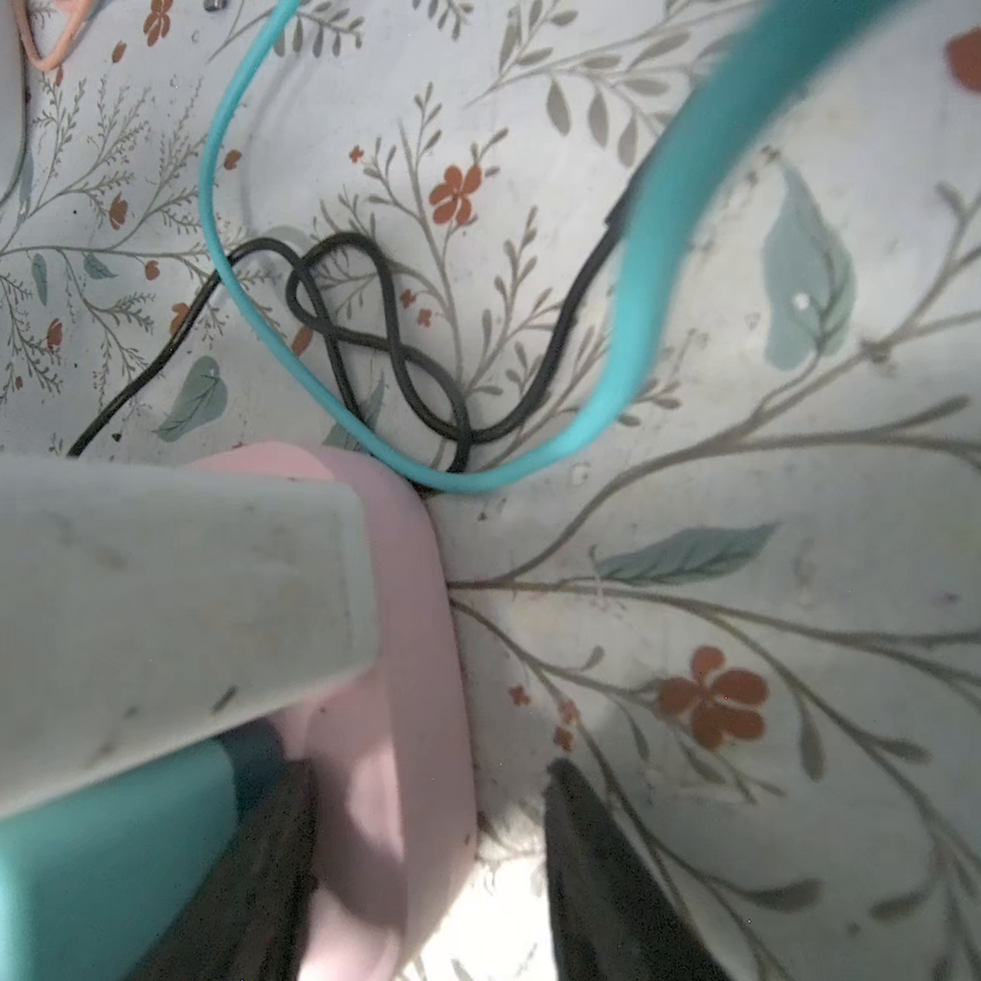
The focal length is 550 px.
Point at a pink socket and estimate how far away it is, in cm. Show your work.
Position in the image: (398, 679)
Edges: (273, 722), (462, 684)
Apparent size = √((462 - 273)² + (722 - 684)²) = 193 px
Physical size ≈ 3.6 cm
Depth = focal length × physical size / apparent size = 550 × 3.6 / 193 = 10.3 cm
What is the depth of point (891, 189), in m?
0.083
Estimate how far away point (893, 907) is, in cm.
7.9
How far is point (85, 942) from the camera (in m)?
0.065
